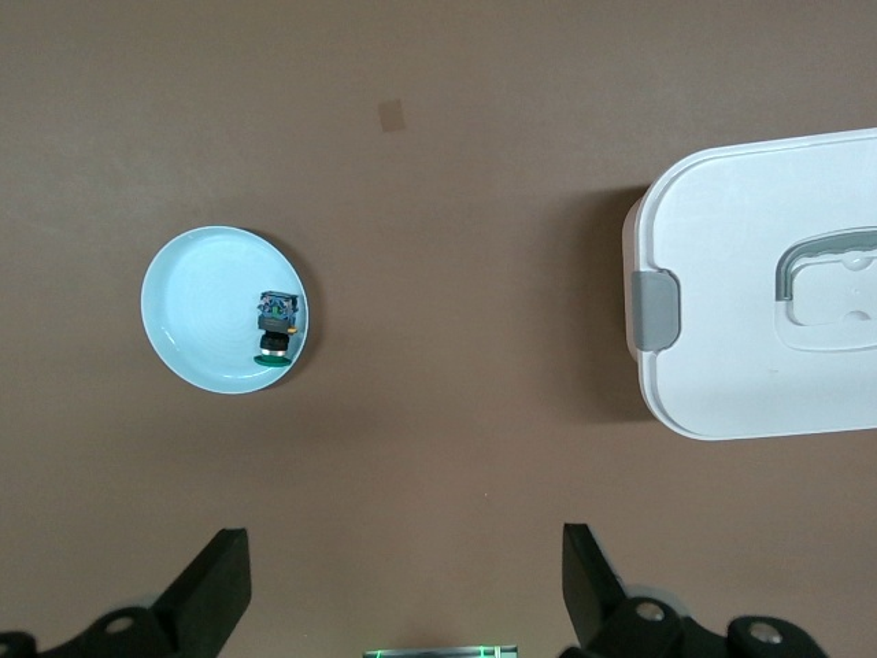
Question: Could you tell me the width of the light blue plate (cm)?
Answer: 19 cm

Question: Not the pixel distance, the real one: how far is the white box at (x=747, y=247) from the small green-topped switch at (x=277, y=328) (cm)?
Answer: 44 cm

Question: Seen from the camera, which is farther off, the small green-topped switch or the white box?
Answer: the small green-topped switch

